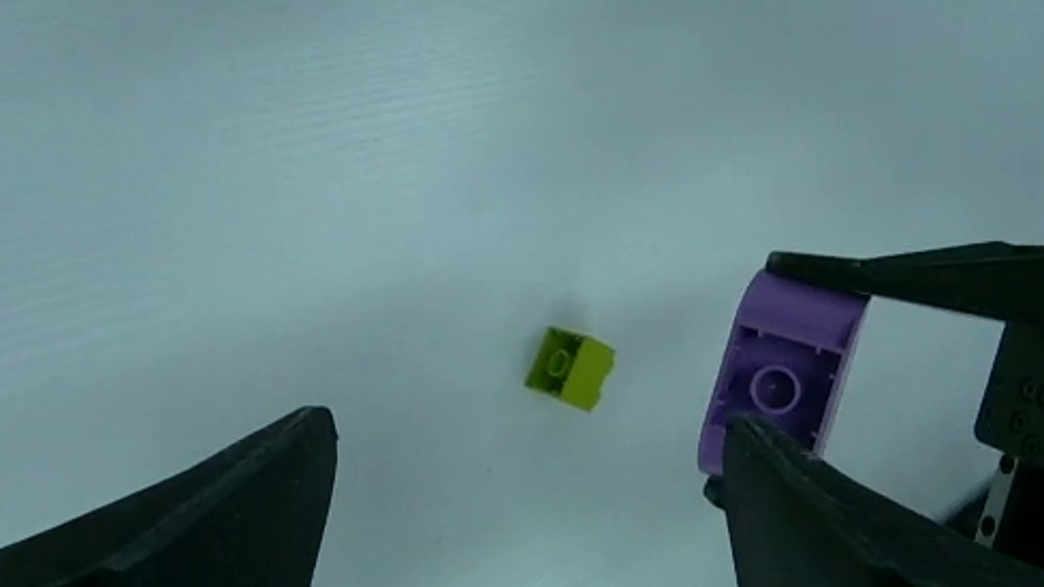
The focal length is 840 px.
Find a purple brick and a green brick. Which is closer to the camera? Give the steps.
Purple brick: pixel (791, 342), depth ~ 22.4 cm
Green brick: pixel (573, 363), depth ~ 37.4 cm
Compare the depths: 22.4 < 37.4
Closer to the camera: purple brick
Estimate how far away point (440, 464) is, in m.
0.378
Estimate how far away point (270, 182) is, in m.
0.321
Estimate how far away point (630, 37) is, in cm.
40.4
